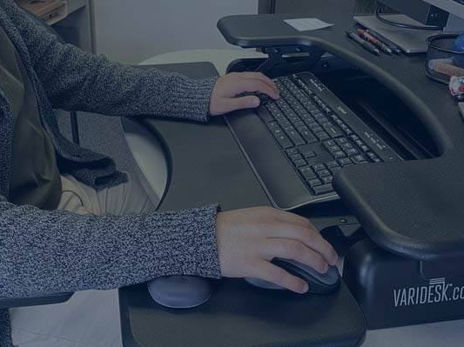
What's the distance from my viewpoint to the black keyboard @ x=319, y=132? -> 1.61 meters
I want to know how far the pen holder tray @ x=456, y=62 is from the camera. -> 1.71 meters
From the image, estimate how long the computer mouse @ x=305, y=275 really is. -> 0.12 meters
